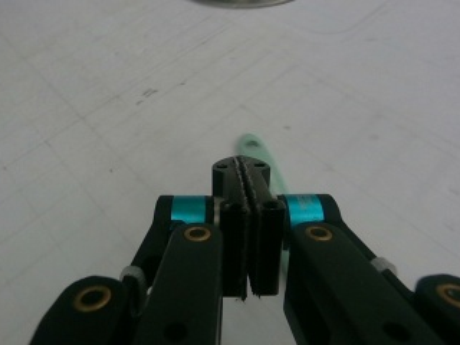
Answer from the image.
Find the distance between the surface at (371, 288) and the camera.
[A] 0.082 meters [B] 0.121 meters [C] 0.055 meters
[C]

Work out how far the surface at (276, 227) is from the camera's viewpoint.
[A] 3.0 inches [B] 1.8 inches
[A]

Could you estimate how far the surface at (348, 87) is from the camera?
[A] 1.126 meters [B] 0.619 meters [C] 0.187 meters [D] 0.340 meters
[C]

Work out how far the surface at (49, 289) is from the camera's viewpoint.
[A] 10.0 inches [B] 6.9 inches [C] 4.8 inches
[C]

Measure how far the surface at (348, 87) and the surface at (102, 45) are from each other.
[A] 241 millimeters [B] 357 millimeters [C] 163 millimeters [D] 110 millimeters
[C]

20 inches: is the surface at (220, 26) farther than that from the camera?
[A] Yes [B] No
[B]

